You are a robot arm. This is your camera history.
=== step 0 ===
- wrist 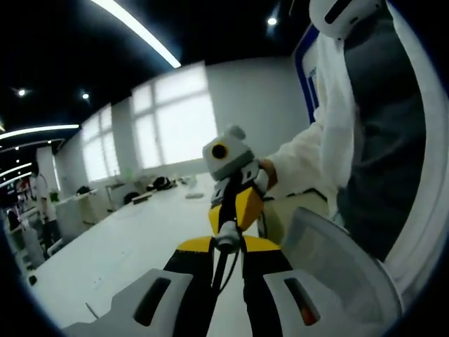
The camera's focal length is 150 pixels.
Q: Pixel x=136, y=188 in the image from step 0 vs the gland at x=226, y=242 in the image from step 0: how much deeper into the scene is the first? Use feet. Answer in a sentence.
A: From the camera, pixel x=136, y=188 in the image from step 0 is more distant than the gland at x=226, y=242 in the image from step 0 by 4.9ft.
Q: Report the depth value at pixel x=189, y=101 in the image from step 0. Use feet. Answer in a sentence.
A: Pixel x=189, y=101 in the image from step 0 is at a depth of 7.8ft.
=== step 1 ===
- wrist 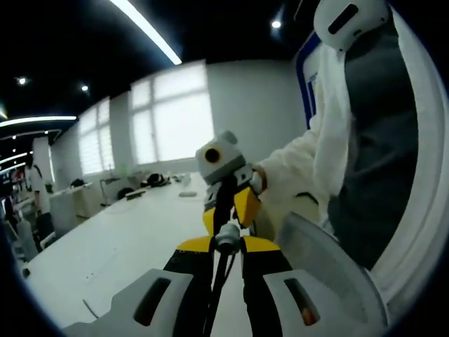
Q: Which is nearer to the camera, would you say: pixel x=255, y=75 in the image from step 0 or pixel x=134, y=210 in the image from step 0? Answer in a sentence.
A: Pixel x=255, y=75 in the image from step 0 and pixel x=134, y=210 in the image from step 0 differ in depth, and the closer of them is pixel x=134, y=210 in the image from step 0.
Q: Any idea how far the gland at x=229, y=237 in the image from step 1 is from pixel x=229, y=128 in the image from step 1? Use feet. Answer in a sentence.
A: The distance from the gland at x=229, y=237 in the image from step 1 to pixel x=229, y=128 in the image from step 1 is 7.9ft.
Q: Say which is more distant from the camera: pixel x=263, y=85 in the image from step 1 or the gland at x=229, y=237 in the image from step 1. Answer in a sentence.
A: Comparing pixel x=263, y=85 in the image from step 1 with the gland at x=229, y=237 in the image from step 1, the object at greater depth is pixel x=263, y=85 in the image from step 1.
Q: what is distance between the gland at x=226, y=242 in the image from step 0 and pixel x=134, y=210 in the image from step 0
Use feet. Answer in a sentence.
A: The distance of the gland at x=226, y=242 in the image from step 0 from pixel x=134, y=210 in the image from step 0 is about 4.1ft.
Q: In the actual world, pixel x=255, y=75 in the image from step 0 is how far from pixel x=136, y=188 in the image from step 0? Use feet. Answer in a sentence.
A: The actual distance between pixel x=255, y=75 in the image from step 0 and pixel x=136, y=188 in the image from step 0 is close to 8.3ft.
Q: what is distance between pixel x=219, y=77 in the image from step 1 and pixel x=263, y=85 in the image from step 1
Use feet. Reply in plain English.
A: Straight-line distance, pixel x=219, y=77 in the image from step 1 to pixel x=263, y=85 in the image from step 1: 2.6ft.
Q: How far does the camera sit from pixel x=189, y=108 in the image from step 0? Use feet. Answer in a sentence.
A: In camera coordinates, pixel x=189, y=108 in the image from step 0 has a depth of 7.9ft.
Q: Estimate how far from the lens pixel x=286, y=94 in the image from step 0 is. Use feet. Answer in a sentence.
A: Seen from the camera, pixel x=286, y=94 in the image from step 0 lies at a depth of 7.2ft.
